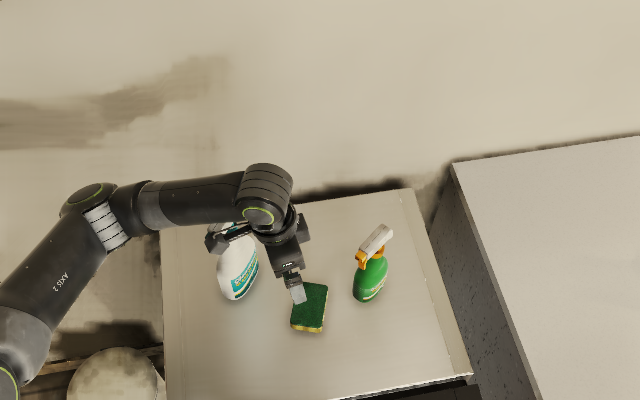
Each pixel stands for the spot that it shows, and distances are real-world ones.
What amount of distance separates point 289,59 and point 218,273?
1.417 ft

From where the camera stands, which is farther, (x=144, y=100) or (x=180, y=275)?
(x=180, y=275)

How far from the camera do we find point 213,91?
1073 mm

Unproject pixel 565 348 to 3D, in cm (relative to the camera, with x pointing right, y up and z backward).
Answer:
(48.2, -29.1, -114.5)

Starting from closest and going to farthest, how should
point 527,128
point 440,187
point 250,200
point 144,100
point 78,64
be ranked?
1. point 250,200
2. point 78,64
3. point 144,100
4. point 527,128
5. point 440,187

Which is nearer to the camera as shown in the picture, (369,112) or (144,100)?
(144,100)

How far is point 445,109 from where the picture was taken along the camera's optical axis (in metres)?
1.240

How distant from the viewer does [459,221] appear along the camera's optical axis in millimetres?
1402

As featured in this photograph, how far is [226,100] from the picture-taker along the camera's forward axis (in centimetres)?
109.8

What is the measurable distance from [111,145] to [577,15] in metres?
0.919

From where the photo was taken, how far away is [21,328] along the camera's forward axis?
645 mm

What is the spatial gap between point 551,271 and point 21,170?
3.623 feet

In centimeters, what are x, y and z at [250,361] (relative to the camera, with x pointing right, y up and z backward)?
(-13.8, -32.0, -115.7)

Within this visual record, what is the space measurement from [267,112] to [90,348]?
122.4 centimetres

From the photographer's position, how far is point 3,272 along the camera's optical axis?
1451 mm

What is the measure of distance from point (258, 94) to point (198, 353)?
0.525m

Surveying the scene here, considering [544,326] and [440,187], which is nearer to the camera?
[544,326]

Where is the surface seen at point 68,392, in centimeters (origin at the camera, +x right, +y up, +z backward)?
(-70.1, -53.7, -162.8)

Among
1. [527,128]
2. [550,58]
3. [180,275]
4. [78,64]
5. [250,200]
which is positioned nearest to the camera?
[250,200]

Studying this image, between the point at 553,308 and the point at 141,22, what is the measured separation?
0.948 m

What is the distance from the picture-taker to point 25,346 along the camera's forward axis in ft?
2.096

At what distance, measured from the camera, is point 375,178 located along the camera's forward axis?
1.409m

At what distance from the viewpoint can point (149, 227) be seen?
84.5 cm
